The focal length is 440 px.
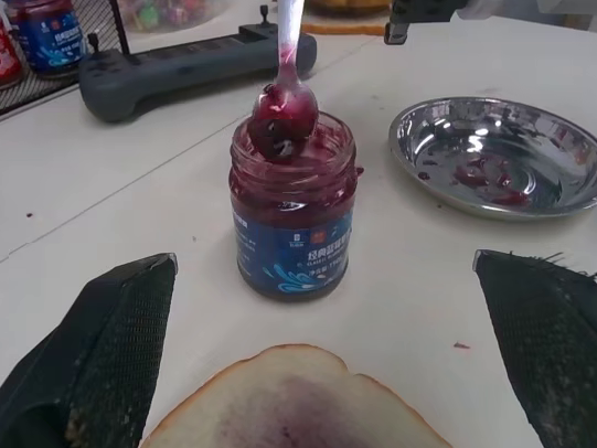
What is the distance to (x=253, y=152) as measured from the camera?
184 mm

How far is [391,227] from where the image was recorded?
269mm

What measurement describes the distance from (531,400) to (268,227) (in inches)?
4.87

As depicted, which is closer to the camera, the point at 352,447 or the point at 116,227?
the point at 352,447

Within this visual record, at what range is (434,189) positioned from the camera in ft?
0.868

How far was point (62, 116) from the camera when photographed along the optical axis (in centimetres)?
37.3

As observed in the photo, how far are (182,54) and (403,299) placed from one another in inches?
11.63

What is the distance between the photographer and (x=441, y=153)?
325 mm

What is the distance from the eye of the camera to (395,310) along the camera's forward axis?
0.728 feet

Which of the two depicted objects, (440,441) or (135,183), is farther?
(135,183)

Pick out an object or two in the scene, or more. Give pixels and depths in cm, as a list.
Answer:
- spoon (286, 70): 18.6 cm

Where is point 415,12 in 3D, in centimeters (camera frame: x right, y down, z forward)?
(5.6, -10.1, 21.0)

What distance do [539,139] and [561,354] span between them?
29.5 cm

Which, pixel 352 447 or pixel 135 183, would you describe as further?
pixel 135 183

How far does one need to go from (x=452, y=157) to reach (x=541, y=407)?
0.269 metres

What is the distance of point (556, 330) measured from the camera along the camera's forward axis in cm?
7.3

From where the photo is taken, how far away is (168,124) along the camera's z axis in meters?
0.365

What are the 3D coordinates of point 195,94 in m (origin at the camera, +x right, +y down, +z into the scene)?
(-0.096, -0.122, 0.410)
